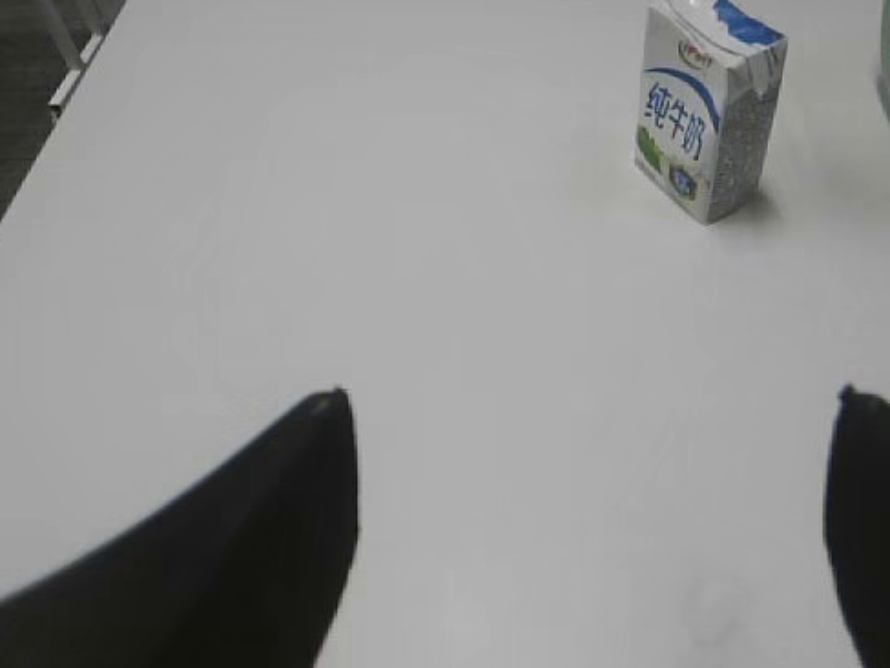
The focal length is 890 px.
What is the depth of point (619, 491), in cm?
37.5
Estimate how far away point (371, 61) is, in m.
0.61
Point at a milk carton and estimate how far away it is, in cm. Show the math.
Position in the image: (704, 104)
Edges: (639, 95), (774, 116)
Span in pixels = √((774 - 639)² + (116 - 95)²) = 137 px
Physical span ≈ 7.4 cm
Distance = focal length × physical span / span in pixels = 890 × 7.4 / 137 = 48.1 cm
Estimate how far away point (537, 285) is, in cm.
45.9
